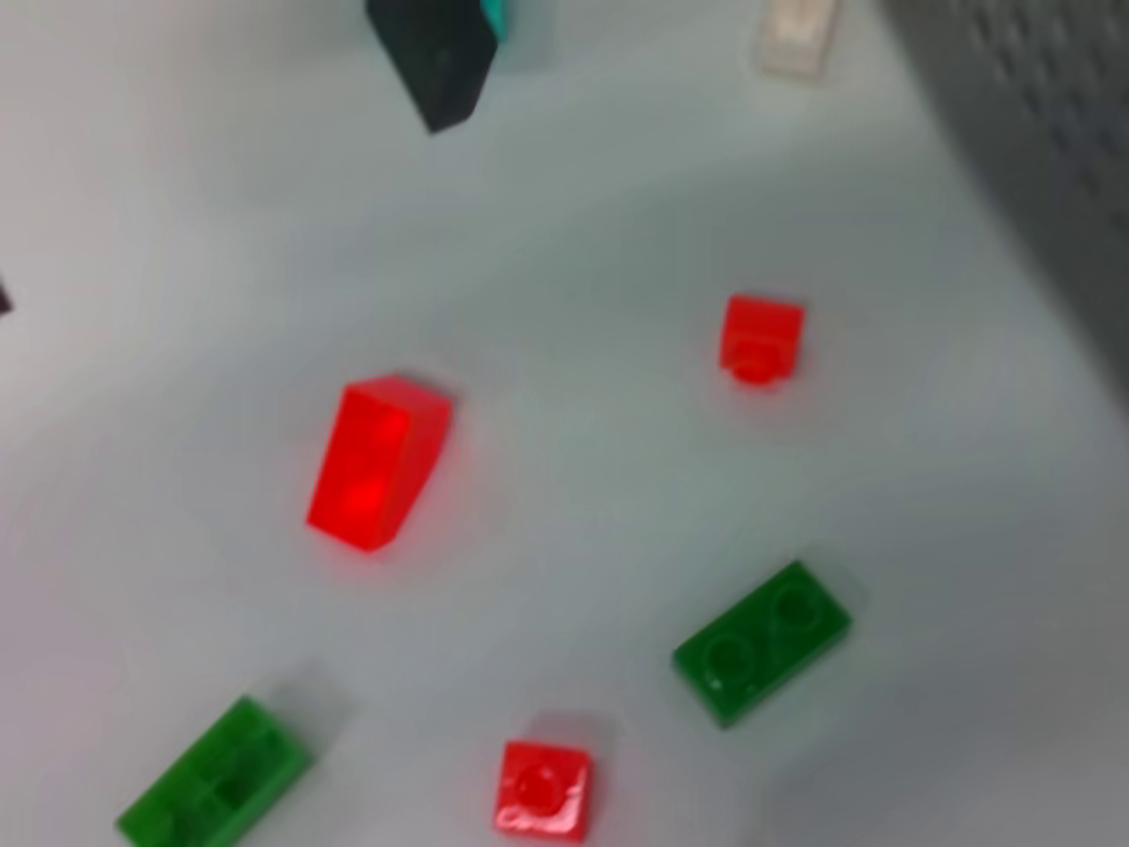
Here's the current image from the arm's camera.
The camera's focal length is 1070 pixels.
Swinging the camera left or right: which one points it more away from the green block at pixel [759, 641]?
1) right 2) left
2

To slide the larger red block at pixel [374, 463] toward the small red block at pixel [759, 337], which way should I push it, left or right, from the camera's view?
1) right 2) left
1

Someone told to hand over the left one of the small red block at pixel [759, 337] and the larger red block at pixel [374, 463], as seen in this photo, gives the small red block at pixel [759, 337]. Was that wrong?
1) yes 2) no
1

